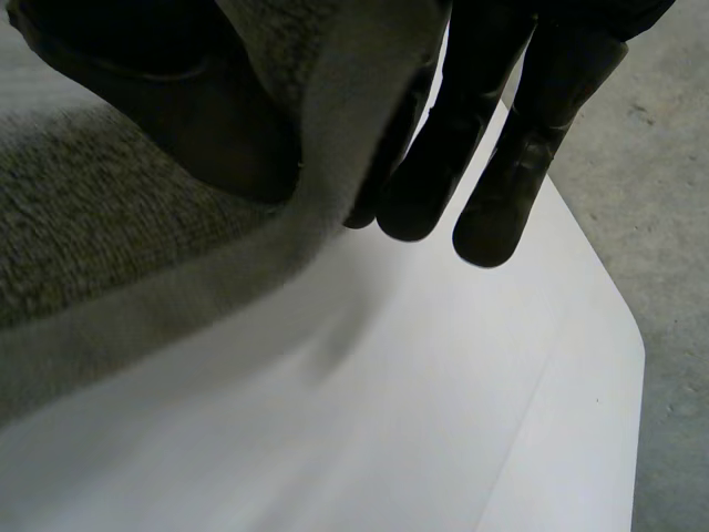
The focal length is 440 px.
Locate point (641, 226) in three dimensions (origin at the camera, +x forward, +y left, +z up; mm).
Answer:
(492, -331, 41)

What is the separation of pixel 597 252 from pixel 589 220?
4.1 centimetres

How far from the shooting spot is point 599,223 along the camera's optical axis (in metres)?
0.515

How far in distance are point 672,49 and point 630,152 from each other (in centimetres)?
10.1

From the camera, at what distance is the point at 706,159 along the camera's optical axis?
43.8 centimetres

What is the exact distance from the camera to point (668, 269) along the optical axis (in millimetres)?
492

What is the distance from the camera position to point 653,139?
0.456 meters

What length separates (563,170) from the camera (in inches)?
20.33

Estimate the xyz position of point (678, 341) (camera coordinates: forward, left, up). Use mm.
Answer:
(511, -388, -94)

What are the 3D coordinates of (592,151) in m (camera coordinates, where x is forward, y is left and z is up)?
(0.492, -0.274, 0.126)

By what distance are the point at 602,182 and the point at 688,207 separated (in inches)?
3.43

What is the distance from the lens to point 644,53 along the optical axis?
0.435 m

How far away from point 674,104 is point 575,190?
12.4cm

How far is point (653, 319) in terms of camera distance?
518 millimetres

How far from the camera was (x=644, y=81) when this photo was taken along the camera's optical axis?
44.3 cm

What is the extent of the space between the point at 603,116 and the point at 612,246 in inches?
5.95

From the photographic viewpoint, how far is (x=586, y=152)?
496 mm

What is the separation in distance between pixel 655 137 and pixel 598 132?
54 millimetres
